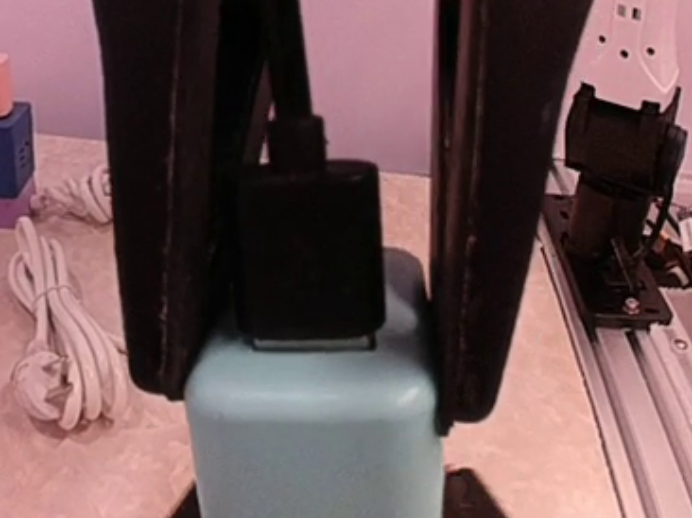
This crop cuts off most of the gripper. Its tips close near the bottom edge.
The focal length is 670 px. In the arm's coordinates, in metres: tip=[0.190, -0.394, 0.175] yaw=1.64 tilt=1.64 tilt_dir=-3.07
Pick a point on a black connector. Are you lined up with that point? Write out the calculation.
Black connector: at (311, 246)
Spot straight below the gripper: (335, 498)
Offset right in the picture ≈ -0.006 m
Offset up in the picture ≈ -0.011 m (measured in the arm's xy plane; from this camera angle, the point appears above the landing spot)
Picture right, in the arm's axes = (cos(yaw), sin(yaw)) = (cos(1.64), sin(1.64)) = (-0.069, 0.998)
Picture up, in the arm's axes = (-sin(yaw), cos(yaw)) = (-0.998, -0.069)
Move = offset right × picture right + offset up × picture up = -0.006 × (-0.069, 0.998) + (-0.011) × (-0.998, -0.069) = (0.011, -0.005) m
New position = tip + move = (0.190, -0.394) + (0.011, -0.005) = (0.201, -0.399) m
Distance to move = √(0.011² + (-0.005)²) = 0.012 m
Lined up (within 0.02 m)? 0.012 < 0.02, so yes
